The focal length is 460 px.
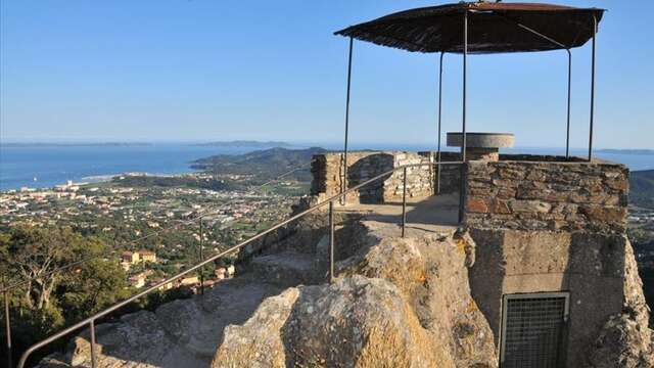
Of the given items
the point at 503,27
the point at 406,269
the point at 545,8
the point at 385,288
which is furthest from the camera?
the point at 503,27

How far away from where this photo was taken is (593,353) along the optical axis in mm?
6199

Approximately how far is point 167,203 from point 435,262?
2045 inches

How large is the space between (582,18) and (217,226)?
29.2 m

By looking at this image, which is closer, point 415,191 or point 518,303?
point 518,303

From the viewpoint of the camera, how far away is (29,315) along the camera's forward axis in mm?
12648

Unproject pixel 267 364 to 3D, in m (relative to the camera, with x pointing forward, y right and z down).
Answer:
(3.89, -0.51, 1.54)

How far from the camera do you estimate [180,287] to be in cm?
1295

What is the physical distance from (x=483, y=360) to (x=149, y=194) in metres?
66.0

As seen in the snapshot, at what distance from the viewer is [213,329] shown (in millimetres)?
5461

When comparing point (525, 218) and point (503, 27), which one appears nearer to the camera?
point (525, 218)

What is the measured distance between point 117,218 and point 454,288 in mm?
40564

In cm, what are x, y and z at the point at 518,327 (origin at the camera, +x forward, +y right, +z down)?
(620, 260, 195)

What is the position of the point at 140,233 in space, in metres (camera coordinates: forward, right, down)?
(29.25, -11.96, 3.18)

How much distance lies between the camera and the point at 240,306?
6.20m

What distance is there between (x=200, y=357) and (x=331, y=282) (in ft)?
5.18

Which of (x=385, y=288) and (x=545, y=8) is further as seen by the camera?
(x=545, y=8)

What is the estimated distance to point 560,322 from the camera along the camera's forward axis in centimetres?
621

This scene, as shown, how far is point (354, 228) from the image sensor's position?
6.96 metres

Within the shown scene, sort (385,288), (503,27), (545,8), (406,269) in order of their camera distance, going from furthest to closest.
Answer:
(503,27), (545,8), (406,269), (385,288)

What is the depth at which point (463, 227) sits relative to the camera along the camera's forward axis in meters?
6.19

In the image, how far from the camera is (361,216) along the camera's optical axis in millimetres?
7344

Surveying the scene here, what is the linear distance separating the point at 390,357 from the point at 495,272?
2643 mm
